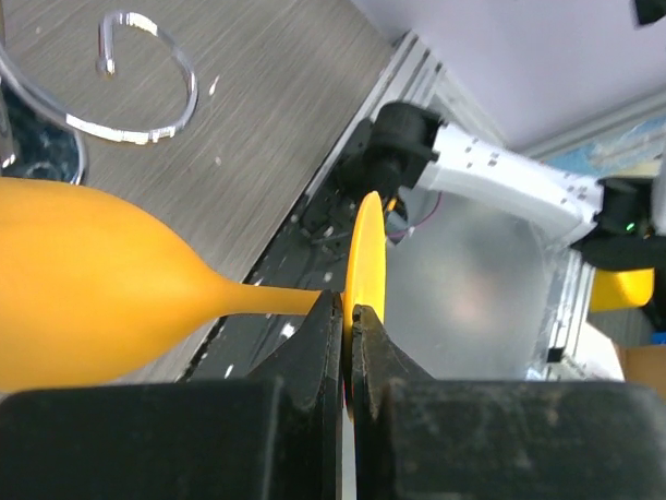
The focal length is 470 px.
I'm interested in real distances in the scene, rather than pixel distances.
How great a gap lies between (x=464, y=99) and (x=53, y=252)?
0.756 metres

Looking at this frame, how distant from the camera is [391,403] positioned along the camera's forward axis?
0.035 meters

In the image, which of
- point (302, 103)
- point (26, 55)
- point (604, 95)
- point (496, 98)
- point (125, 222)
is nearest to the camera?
point (125, 222)

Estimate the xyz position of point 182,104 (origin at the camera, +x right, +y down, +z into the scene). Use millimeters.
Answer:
(-161, -156, 514)

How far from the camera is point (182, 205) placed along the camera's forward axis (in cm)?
49.0

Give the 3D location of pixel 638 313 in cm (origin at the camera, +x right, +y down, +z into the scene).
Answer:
(178.4, 37.3, 263.1)

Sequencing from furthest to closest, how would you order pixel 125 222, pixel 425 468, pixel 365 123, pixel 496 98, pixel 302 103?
pixel 496 98, pixel 365 123, pixel 302 103, pixel 125 222, pixel 425 468

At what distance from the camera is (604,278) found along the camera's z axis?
1.941 metres

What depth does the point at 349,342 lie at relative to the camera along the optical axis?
110 mm

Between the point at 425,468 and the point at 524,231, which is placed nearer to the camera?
the point at 425,468

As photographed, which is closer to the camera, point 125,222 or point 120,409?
point 120,409

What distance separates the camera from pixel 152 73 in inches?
19.73

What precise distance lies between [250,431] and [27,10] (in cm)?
55.1

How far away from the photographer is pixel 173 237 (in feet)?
0.561

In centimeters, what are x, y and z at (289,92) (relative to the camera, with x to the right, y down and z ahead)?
(-5.4, -19.9, 59.8)

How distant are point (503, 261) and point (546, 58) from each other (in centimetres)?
31.9

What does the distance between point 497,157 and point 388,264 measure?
204 millimetres

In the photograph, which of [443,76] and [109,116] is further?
[443,76]

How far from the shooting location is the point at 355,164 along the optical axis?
56.2 centimetres

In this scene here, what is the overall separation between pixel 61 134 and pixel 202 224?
146 mm

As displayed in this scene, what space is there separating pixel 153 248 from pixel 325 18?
1.956 ft

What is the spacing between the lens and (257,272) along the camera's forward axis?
52.2cm

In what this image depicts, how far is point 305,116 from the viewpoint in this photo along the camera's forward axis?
0.603 meters
